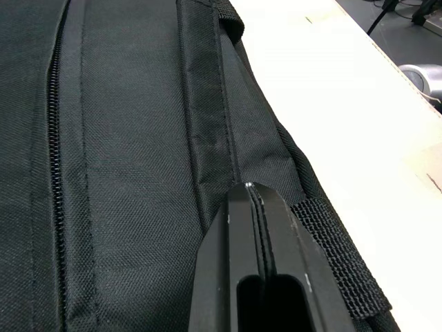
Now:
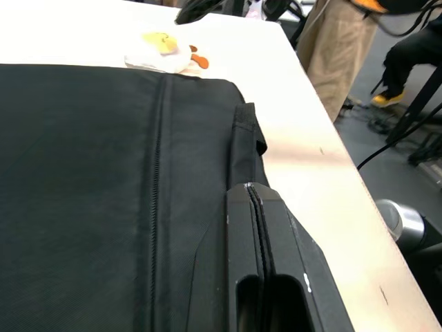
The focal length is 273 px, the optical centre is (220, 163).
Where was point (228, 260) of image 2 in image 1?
on the gripper
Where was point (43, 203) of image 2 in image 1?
out of view
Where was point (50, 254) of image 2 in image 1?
out of view
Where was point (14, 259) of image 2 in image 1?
out of view
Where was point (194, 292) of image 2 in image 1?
on the gripper
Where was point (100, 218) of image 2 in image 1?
out of view
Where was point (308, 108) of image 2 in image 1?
out of view
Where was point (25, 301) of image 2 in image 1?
out of view
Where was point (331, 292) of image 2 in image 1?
on the gripper
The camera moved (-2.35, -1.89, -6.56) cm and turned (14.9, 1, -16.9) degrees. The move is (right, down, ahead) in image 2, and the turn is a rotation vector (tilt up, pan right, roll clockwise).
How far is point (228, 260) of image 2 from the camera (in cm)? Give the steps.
In image 1: it moves with the camera, so can't triangulate
Estimated depth ≈ 6.1 cm
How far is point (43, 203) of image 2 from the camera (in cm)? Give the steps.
In image 1: out of view, so can't triangulate
Estimated depth ≈ 17.7 cm
